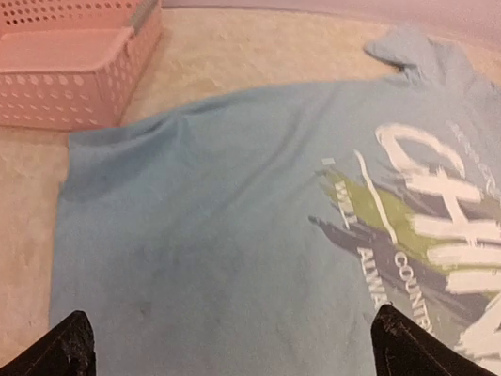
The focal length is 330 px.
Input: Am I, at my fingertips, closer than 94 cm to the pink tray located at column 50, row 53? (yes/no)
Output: yes
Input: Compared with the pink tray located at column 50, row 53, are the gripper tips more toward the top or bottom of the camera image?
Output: bottom
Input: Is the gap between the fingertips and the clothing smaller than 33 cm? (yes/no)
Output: yes
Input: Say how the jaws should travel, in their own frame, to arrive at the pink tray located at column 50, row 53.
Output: 23.2 cm to the left; 5.4 cm up; 34.3 cm forward
